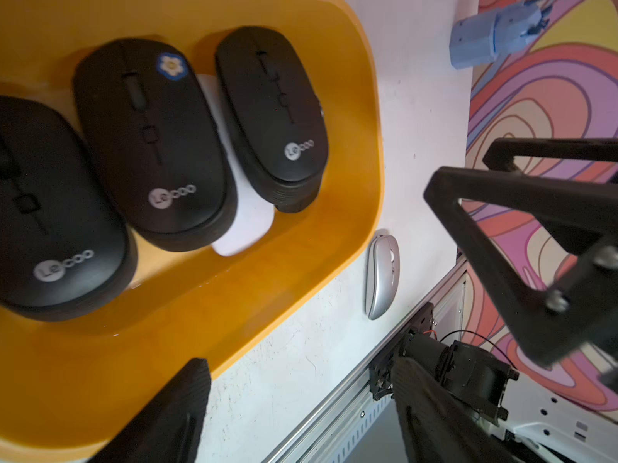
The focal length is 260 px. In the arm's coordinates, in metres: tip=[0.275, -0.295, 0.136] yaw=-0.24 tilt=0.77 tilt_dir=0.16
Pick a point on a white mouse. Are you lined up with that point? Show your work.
White mouse: at (248, 225)
Where the gripper would land if it went straight down: (186, 278)
Gap right in the picture ≈ 0.037 m
Gap up in the picture ≈ 0.034 m
Picture right, in the arm's axes = (cos(yaw), sin(yaw)) = (cos(-0.24), sin(-0.24)) = (0.971, -0.238)
Picture up, in the arm's axes = (-sin(yaw), cos(yaw)) = (0.238, 0.971)
Move = gap right × picture right + gap up × picture up = 0.037 × (0.971, -0.238) + 0.034 × (0.238, 0.971) = (0.044, 0.024) m
Goal = tip + move = (0.275, -0.295) + (0.044, 0.024) = (0.319, -0.271) m
Distance to move = √(0.044² + 0.024²) = 0.050 m
Lined up (within 0.02 m)? 0.050 ≥ 0.02, so no
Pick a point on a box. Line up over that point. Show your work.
Box: at (176, 320)
Where the gripper would land if it went straight down: (186, 278)
Gap right in the picture ≈ -0.013 m
Gap up in the picture ≈ -0.020 m
Picture right, in the arm's axes = (cos(yaw), sin(yaw)) = (cos(-0.24), sin(-0.24)) = (0.971, -0.238)
Picture up, in the arm's axes = (-sin(yaw), cos(yaw)) = (0.238, 0.971)
Move = gap right × picture right + gap up × picture up = -0.013 × (0.971, -0.238) + (-0.020) × (0.238, 0.971) = (-0.017, -0.016) m
Goal = tip + move = (0.275, -0.295) + (-0.017, -0.016) = (0.258, -0.311) m
Distance to move = √((-0.017)² + (-0.016)²) = 0.023 m
Lined up before moving (within 0.02 m)? 0.023 ≥ 0.02, so no
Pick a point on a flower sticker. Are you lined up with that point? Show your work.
Flower sticker: at (172, 66)
Where the gripper would land if it went straight down: (186, 278)
Gap right in the picture ≈ -0.011 m
Gap up in the picture ≈ 0.115 m
Picture right, in the arm's axes = (cos(yaw), sin(yaw)) = (cos(-0.24), sin(-0.24)) = (0.971, -0.238)
Picture up, in the arm's axes = (-sin(yaw), cos(yaw)) = (0.238, 0.971)
Move = gap right × picture right + gap up × picture up = -0.011 × (0.971, -0.238) + 0.115 × (0.238, 0.971) = (0.017, 0.114) m
Goal = tip + move = (0.275, -0.295) + (0.017, 0.114) = (0.292, -0.181) m
Distance to move = √(0.017² + 0.114²) = 0.115 m
Lined up (within 0.02 m)? 0.115 ≥ 0.02, so no
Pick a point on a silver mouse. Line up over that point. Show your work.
Silver mouse: at (381, 272)
Where the gripper would land if it went straight down: (186, 278)
Gap right in the picture ≈ 0.223 m
Gap up in the picture ≈ -0.046 m (measured parallel to the ground, though from here the point appears above the landing spot)
Picture right, in the arm's axes = (cos(yaw), sin(yaw)) = (cos(-0.24), sin(-0.24)) = (0.971, -0.238)
Picture up, in the arm's axes = (-sin(yaw), cos(yaw)) = (0.238, 0.971)
Move = gap right × picture right + gap up × picture up = 0.223 × (0.971, -0.238) + (-0.046) × (0.238, 0.971) = (0.206, -0.098) m
Goal = tip + move = (0.275, -0.295) + (0.206, -0.098) = (0.481, -0.393) m
Distance to move = √(0.206² + (-0.098)²) = 0.228 m
Lined up before moving (within 0.02 m)? 0.228 ≥ 0.02, so no
